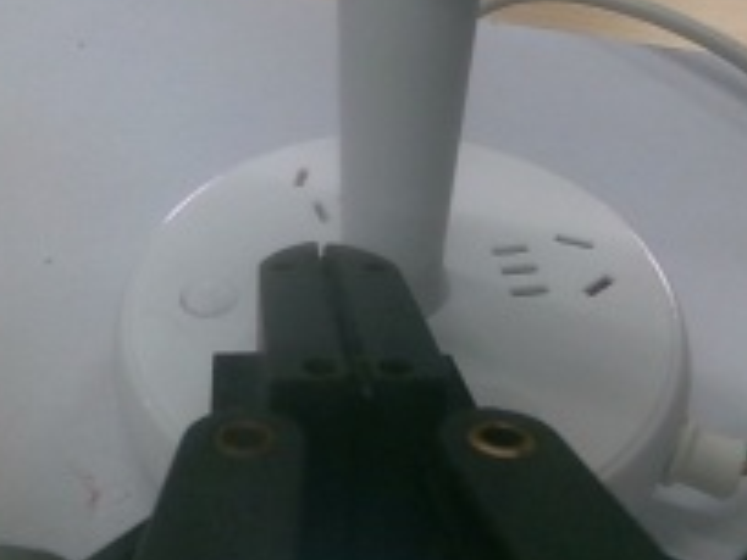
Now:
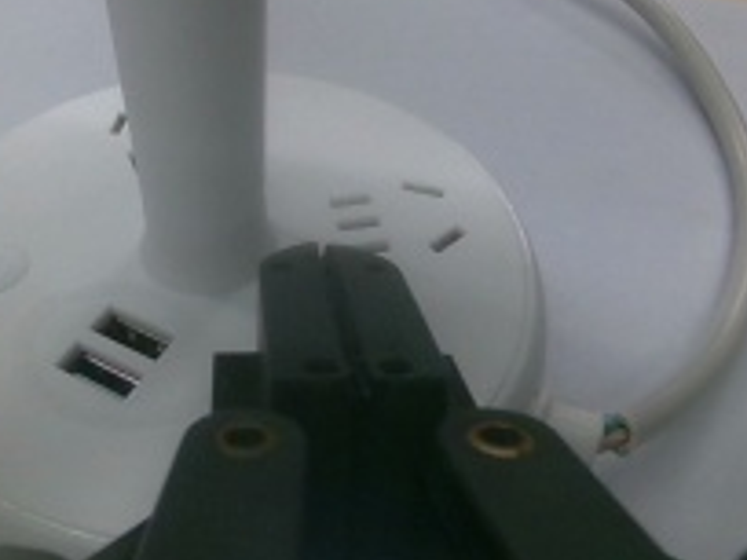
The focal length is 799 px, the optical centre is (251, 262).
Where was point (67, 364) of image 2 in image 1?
hidden
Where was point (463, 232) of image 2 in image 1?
[611, 280]
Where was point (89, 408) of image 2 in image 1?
hidden
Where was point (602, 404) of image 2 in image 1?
[745, 434]
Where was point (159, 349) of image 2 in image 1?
hidden
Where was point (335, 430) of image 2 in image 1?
on the gripper
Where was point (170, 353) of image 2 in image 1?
hidden
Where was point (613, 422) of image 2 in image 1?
out of view
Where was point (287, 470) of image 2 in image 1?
on the gripper
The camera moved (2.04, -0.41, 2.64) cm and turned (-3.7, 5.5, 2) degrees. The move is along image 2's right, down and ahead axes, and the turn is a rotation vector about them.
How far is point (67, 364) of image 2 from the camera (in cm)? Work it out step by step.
Match in image 1: hidden, so can't triangulate
Depth by eye: about 12.5 cm
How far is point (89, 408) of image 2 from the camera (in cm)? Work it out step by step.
Match in image 1: hidden, so can't triangulate
Depth by eye: about 11.9 cm
